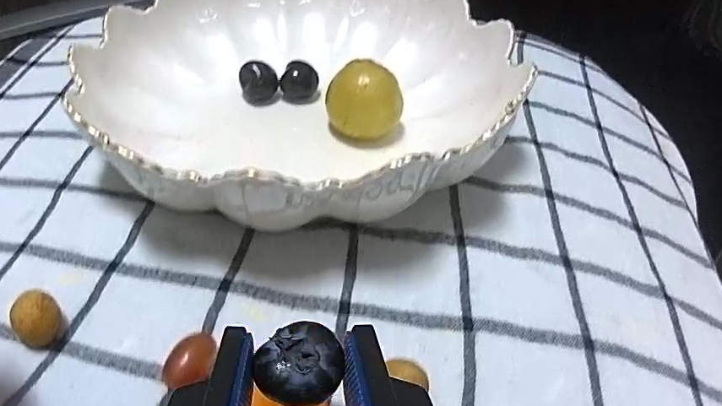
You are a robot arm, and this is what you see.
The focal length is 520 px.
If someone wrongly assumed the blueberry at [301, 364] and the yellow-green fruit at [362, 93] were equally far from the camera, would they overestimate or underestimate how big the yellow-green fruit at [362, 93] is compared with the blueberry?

underestimate

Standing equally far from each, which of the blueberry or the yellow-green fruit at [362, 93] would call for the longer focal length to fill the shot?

the blueberry

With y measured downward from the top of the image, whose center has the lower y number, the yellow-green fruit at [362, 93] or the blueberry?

the yellow-green fruit

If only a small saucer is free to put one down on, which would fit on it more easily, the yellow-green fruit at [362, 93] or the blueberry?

the blueberry

